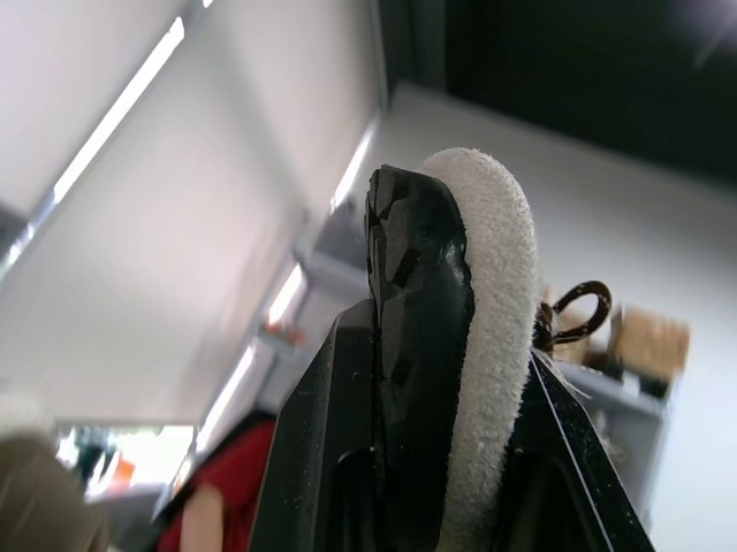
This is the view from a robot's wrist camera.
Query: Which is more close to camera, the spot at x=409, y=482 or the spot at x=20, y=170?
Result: spot at x=409, y=482
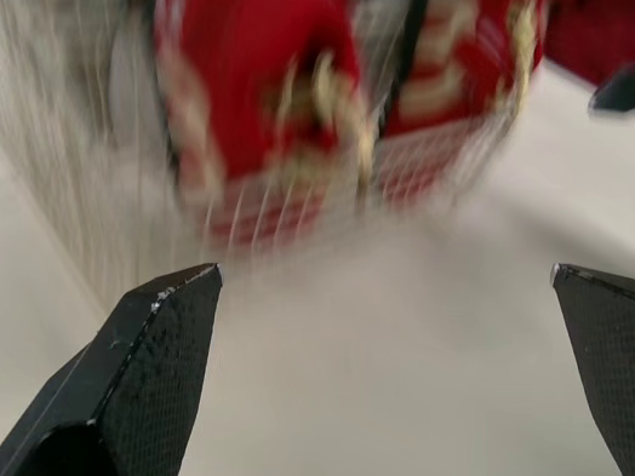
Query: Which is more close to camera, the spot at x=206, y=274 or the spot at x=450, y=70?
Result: spot at x=206, y=274
